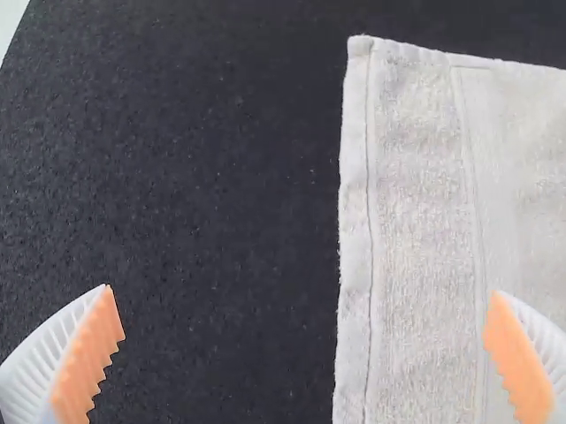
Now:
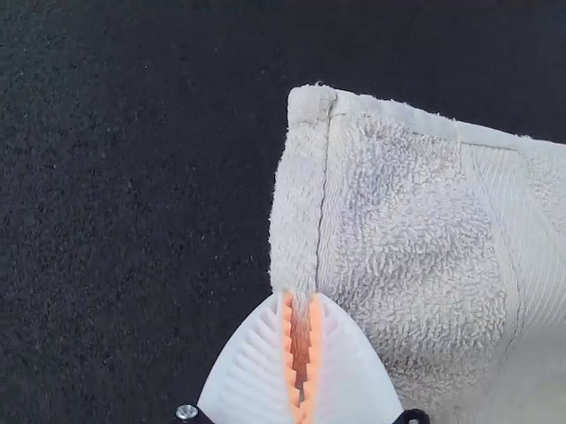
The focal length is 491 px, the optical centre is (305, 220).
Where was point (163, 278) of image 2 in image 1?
[256, 168]
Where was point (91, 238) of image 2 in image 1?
[201, 135]
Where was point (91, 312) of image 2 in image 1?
[190, 189]
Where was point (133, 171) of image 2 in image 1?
[243, 92]
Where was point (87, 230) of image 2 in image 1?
[199, 129]
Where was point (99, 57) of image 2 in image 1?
[223, 16]
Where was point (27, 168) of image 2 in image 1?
[155, 84]
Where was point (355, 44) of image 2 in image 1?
[420, 26]
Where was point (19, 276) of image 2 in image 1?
[132, 159]
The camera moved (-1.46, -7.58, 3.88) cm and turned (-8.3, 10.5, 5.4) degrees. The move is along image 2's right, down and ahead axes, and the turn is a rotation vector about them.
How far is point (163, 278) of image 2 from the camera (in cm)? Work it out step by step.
In image 1: (256, 168)
Lens distortion: too large to triangulate
Estimated depth ≈ 17.9 cm
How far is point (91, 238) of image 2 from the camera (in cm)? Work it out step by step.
In image 1: (201, 135)
Lens distortion: too large to triangulate
Estimated depth ≈ 17.6 cm
